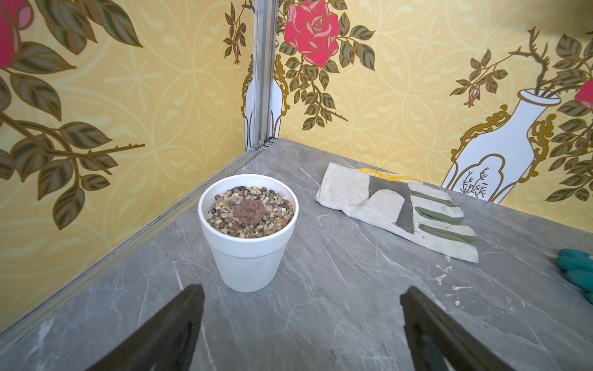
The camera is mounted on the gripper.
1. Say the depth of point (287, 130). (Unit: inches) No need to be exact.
23 in
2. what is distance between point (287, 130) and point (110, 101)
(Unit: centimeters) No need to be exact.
39 cm
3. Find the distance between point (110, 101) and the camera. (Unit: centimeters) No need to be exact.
24 cm
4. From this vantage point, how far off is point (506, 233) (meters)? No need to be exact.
0.37 m
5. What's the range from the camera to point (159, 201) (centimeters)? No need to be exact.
34 cm
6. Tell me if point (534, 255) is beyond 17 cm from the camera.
yes
